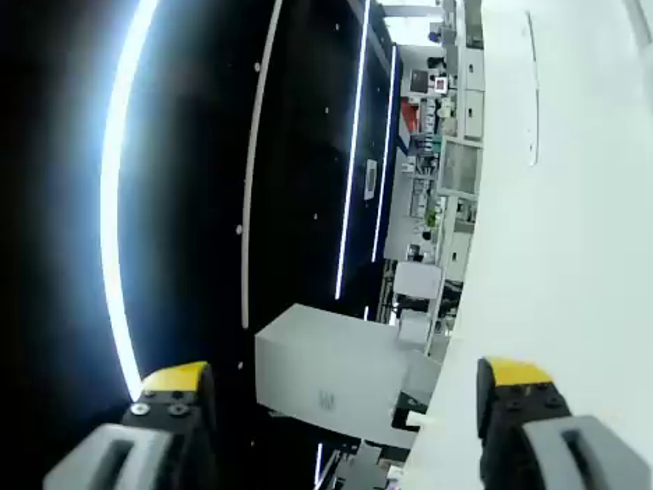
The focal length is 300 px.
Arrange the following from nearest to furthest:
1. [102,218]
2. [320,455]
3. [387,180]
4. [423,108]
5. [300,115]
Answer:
1. [102,218]
2. [300,115]
3. [320,455]
4. [423,108]
5. [387,180]

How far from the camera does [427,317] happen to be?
2.58 meters

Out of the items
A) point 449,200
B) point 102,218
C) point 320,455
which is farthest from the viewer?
point 320,455

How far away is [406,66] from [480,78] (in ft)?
12.11

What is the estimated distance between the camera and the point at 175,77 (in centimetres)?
172.2

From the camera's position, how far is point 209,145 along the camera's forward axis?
2.24 meters

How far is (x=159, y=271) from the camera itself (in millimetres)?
1986

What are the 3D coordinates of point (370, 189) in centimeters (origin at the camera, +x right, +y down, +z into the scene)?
(75.0, -95.5, 495.5)

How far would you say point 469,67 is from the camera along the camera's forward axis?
1.91 m

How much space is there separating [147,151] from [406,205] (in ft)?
14.72

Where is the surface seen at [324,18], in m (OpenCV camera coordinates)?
(-0.076, -3.178, 3.272)

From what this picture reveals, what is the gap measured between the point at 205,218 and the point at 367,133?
343.8 centimetres

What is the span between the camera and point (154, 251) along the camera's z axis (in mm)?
1917

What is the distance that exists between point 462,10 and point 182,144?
2992 millimetres

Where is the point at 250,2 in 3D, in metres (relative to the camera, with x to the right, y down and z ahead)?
(-0.795, -2.362, 2.096)

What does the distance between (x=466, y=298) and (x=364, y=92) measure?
4.65 meters

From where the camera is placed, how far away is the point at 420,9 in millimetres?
4080

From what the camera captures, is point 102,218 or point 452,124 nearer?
point 102,218

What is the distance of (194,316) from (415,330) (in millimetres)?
1984

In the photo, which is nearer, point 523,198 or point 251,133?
point 523,198

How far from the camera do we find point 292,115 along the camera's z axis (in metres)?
3.17

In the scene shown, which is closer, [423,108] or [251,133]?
[251,133]

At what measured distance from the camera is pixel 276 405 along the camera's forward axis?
10.535ft
